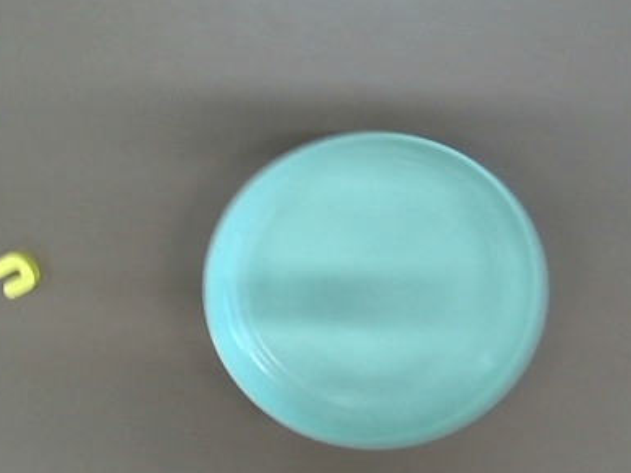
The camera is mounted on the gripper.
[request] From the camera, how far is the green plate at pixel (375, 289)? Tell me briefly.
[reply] About 38.1 centimetres.
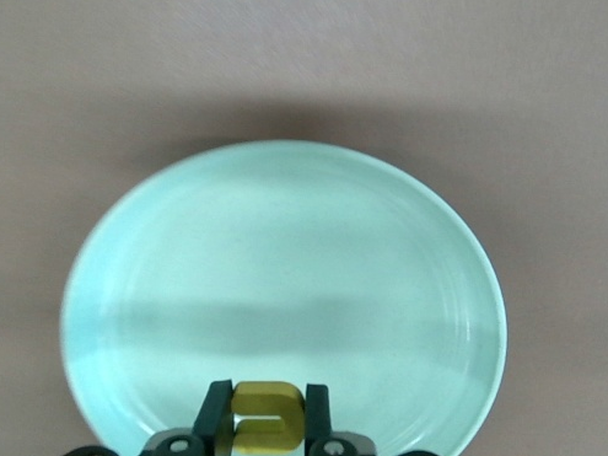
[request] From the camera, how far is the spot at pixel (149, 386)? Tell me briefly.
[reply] About 22.8 centimetres.
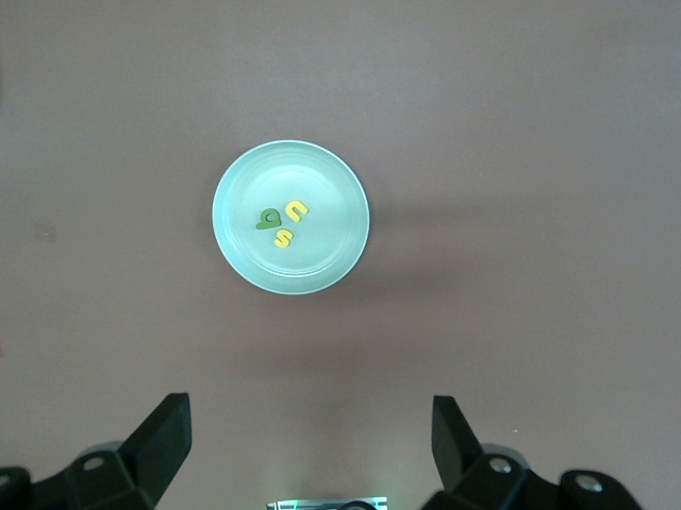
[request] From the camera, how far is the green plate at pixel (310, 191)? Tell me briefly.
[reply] About 52.5 centimetres.
